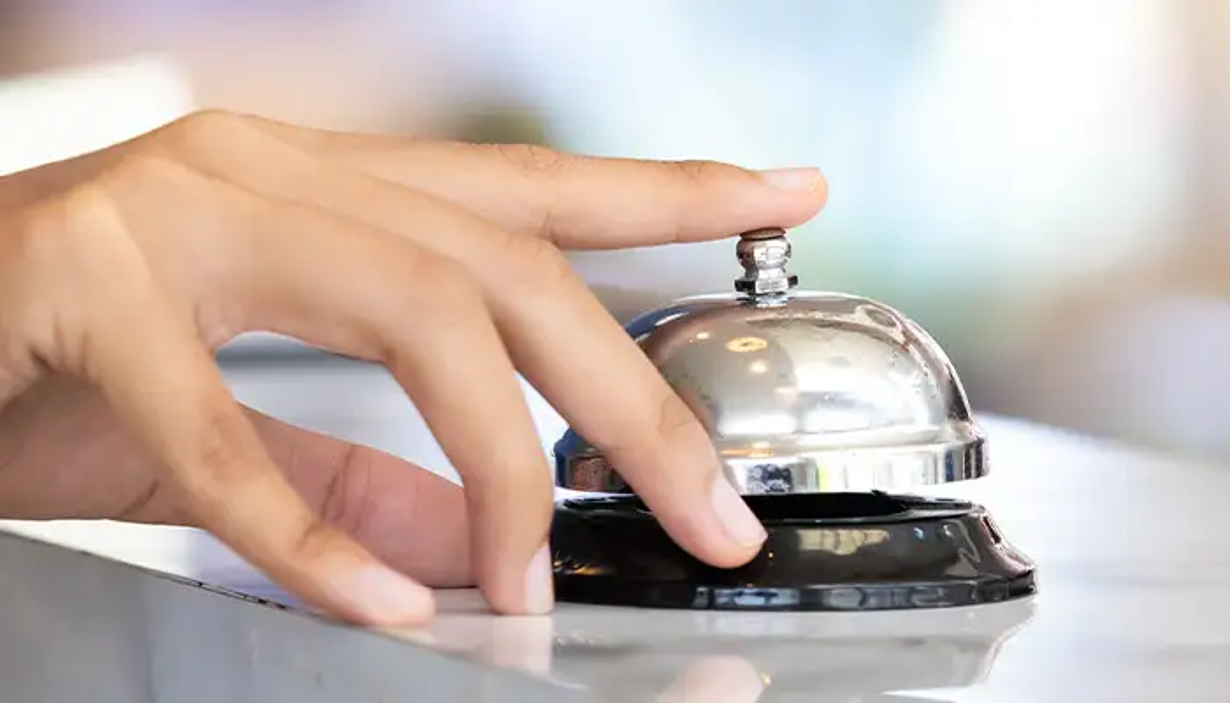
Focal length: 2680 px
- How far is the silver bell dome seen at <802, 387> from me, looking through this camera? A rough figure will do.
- Roughly 18 in.
